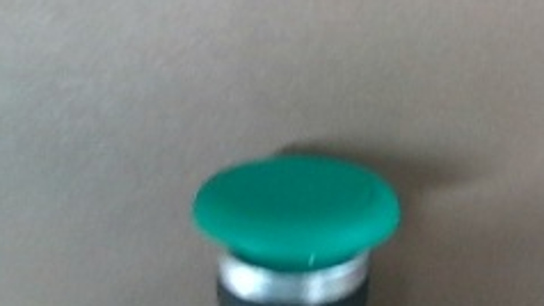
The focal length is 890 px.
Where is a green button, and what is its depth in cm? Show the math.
Location: (291, 213)
Endpoints: (193, 213), (398, 213)
Size in the image = 398 - 193 = 205 px
Actual size ≈ 3.8 cm
Depth = focal length * actual size / size in the image = 890 * 3.8 / 205 = 16.5 cm
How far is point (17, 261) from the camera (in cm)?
20.1
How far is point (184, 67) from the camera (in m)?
0.186
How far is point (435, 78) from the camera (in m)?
0.179
